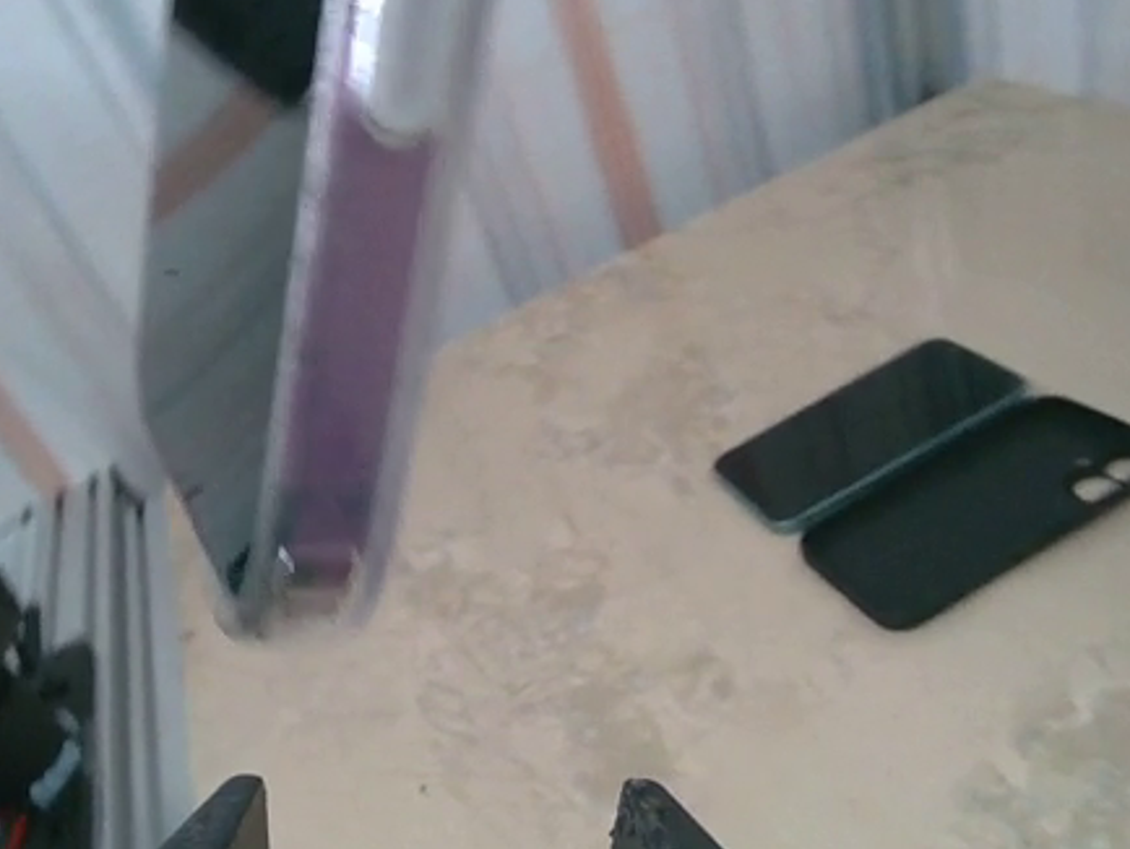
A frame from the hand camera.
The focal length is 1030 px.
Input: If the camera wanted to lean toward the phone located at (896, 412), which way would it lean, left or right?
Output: Right
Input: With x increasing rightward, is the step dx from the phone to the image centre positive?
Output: No
